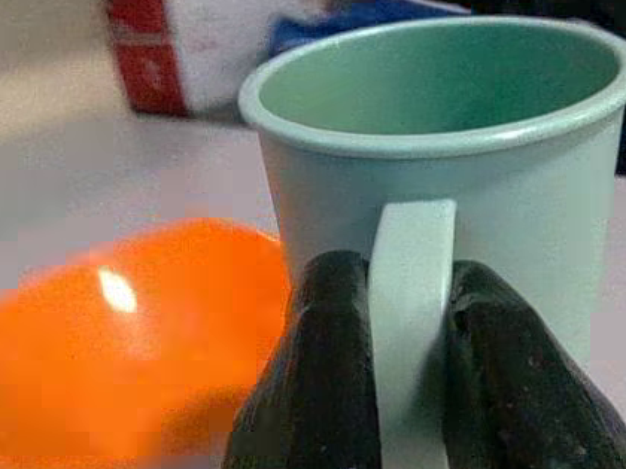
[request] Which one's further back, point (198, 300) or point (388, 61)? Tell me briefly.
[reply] Point (198, 300) is farther.
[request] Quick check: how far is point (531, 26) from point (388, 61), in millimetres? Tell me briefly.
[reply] It's about 39 mm.
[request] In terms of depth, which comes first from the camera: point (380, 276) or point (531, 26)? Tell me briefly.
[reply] Point (380, 276) is closest.
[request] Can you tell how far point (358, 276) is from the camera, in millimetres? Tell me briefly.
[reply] Point (358, 276) sits about 85 mm away.
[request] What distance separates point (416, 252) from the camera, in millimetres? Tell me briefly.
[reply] Somewhere near 88 mm.
